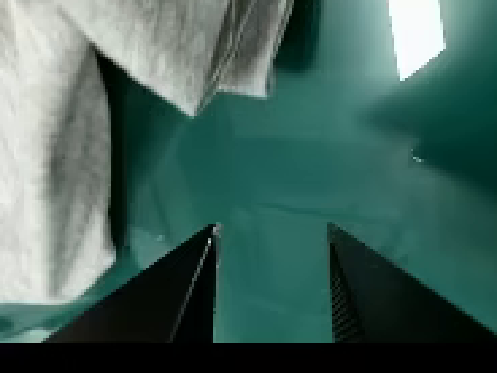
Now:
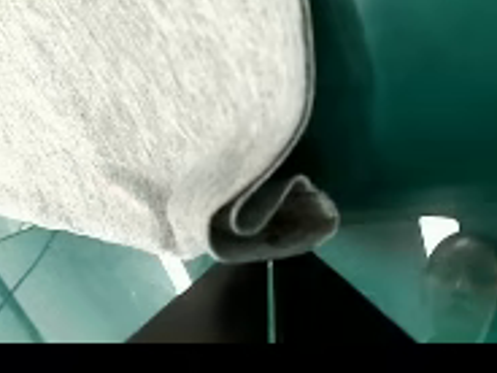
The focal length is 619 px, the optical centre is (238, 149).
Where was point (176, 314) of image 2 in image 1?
on the gripper
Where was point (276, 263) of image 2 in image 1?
on the gripper
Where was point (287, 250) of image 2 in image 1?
on the gripper
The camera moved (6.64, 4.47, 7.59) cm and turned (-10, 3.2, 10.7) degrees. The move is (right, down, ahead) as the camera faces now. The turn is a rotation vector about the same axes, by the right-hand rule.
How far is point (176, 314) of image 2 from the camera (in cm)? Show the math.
Match in image 1: it moves with the camera, so can't triangulate
Depth ≈ 11.3 cm
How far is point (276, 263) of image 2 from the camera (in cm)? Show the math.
Match in image 1: it moves with the camera, so can't triangulate
Depth ≈ 14.7 cm
